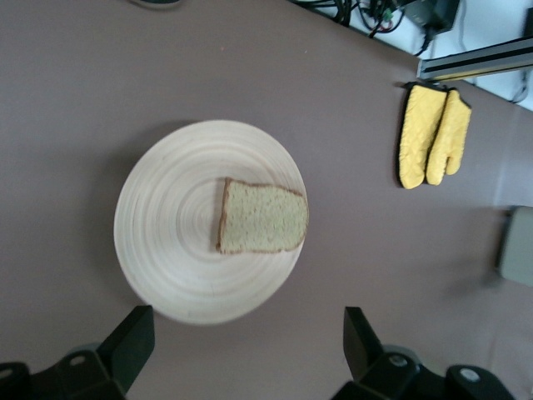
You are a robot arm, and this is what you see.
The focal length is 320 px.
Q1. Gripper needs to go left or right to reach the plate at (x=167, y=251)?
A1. left

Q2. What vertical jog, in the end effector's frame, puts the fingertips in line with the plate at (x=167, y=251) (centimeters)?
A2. down: 3.1

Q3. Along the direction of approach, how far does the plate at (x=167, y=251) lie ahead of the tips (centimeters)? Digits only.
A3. 29.2

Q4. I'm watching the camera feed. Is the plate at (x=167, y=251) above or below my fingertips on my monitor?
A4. above

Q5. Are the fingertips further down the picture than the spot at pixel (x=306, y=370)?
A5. no

